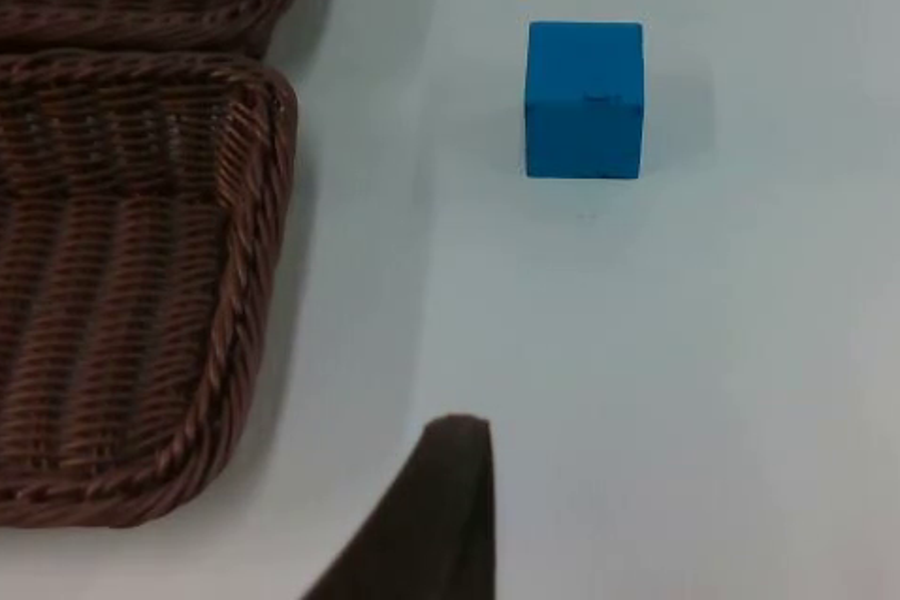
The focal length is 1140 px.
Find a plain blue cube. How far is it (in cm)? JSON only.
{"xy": [586, 91], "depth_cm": 46.6}
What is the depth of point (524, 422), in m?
0.42
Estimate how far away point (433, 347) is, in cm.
44.5
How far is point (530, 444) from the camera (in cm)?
41.8
